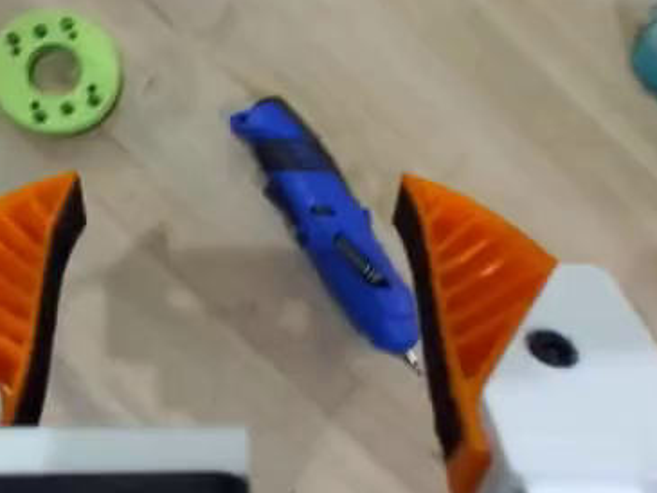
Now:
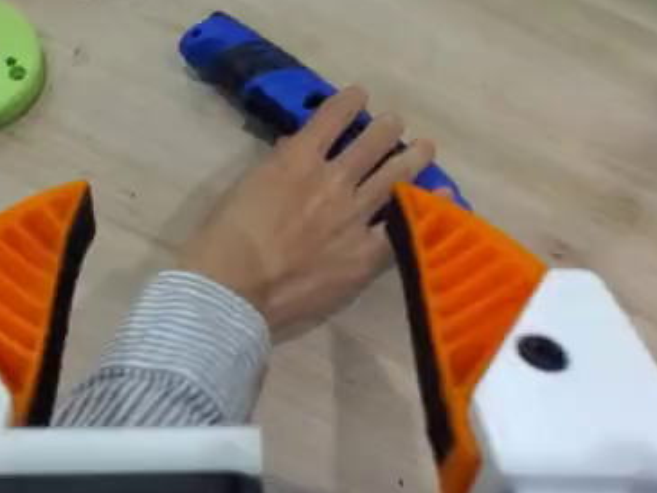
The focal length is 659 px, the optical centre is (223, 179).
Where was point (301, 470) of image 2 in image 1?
out of view
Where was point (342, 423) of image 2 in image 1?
out of view
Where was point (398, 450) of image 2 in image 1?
out of view
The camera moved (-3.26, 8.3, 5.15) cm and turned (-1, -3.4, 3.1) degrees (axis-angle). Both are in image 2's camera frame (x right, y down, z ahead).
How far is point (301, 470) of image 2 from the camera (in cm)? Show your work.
Same point in image 1: out of view, so can't triangulate
Depth by eye ~ 40.6 cm
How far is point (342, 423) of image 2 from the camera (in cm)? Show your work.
Same point in image 1: out of view, so can't triangulate
Depth by eye ~ 41.0 cm
